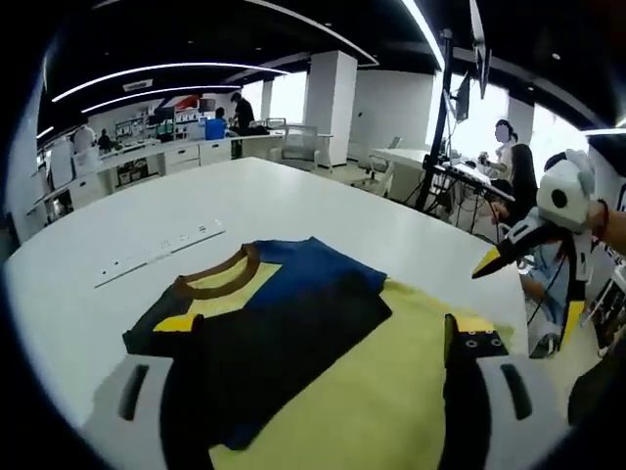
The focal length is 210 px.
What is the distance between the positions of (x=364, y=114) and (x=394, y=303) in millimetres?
5322

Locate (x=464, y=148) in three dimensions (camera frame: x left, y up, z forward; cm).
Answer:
(-291.2, 168.7, 327.1)

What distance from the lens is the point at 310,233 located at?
39.0 centimetres

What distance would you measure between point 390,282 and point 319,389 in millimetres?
178

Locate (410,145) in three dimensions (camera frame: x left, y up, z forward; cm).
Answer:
(-202.0, 195.5, 416.8)

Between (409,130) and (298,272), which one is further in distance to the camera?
(409,130)

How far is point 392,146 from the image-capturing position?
2807 millimetres

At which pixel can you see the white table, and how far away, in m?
[293,197], 0.545 m

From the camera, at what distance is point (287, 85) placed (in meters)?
4.901

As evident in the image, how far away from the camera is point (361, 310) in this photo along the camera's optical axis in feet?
0.772

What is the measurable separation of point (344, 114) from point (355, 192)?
417.0 centimetres

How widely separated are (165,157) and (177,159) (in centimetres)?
13.9

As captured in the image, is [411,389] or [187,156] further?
[187,156]

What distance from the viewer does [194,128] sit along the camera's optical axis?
2073 mm

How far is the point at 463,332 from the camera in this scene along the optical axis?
0.076 metres

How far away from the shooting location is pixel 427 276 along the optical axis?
12.09 inches

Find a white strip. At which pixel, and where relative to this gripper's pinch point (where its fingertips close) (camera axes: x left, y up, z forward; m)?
(162, 254), offset (0.273, 0.010, 0.153)

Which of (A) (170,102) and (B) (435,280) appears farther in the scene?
(A) (170,102)

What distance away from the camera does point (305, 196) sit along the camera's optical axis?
55.9 centimetres
